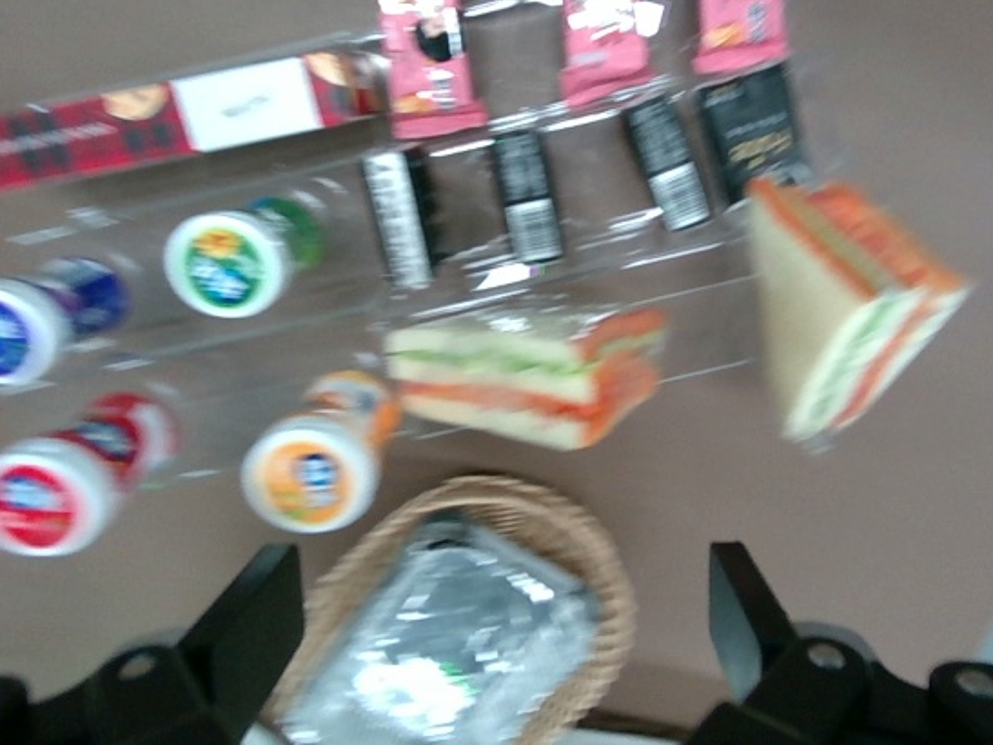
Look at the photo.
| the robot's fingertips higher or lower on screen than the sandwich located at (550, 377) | lower |
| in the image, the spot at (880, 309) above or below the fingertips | above |
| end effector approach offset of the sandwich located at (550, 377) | 143 millimetres |
